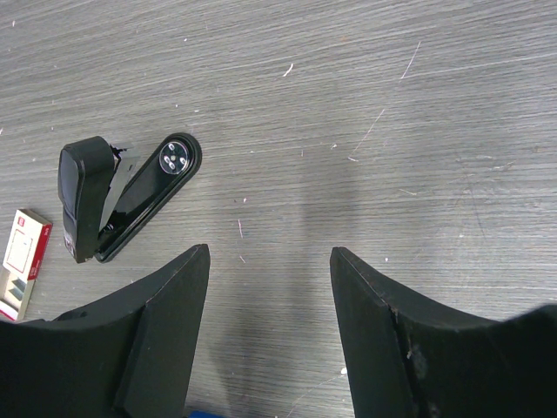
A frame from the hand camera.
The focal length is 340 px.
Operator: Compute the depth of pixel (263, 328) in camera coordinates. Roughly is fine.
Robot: 30 centimetres
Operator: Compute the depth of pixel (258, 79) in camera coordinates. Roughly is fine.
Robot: 28 centimetres
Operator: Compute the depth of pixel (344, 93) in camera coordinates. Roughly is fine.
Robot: 26 centimetres
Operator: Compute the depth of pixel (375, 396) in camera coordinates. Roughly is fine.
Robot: 9 centimetres
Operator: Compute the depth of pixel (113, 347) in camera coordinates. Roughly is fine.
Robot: 6 centimetres
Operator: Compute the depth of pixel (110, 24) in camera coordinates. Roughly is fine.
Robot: 33 centimetres
